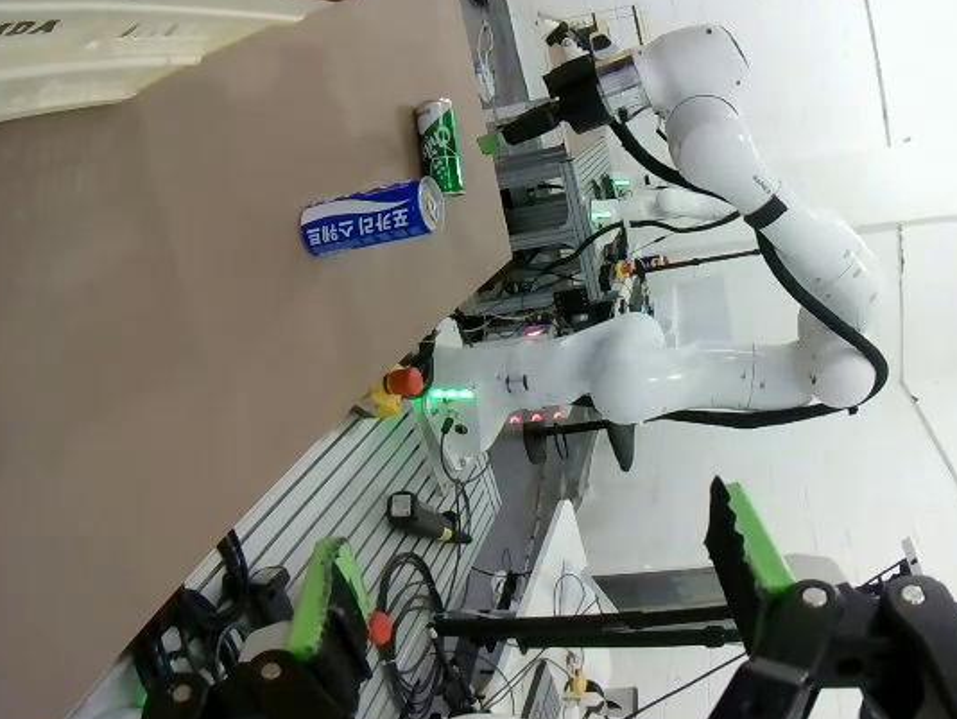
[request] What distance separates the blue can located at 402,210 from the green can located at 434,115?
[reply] 331 millimetres
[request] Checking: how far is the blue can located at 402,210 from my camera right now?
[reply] 558 millimetres
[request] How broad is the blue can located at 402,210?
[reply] 48 millimetres
